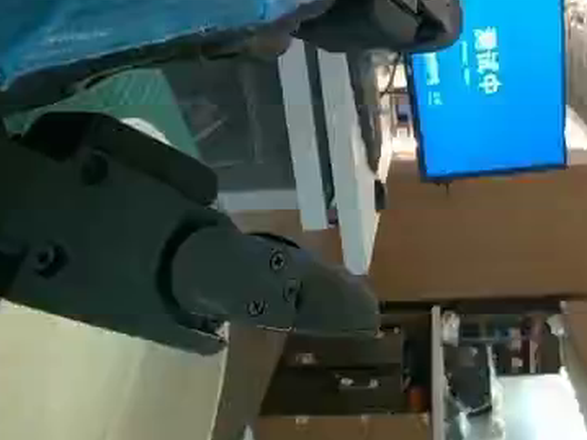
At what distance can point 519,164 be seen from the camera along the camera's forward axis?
1413 mm

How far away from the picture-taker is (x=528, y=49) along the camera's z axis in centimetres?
129.2

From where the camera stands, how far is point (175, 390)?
17.05 inches

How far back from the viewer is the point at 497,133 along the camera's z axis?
1392 mm

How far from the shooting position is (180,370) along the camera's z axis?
1.439ft

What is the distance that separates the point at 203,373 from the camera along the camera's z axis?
0.439m
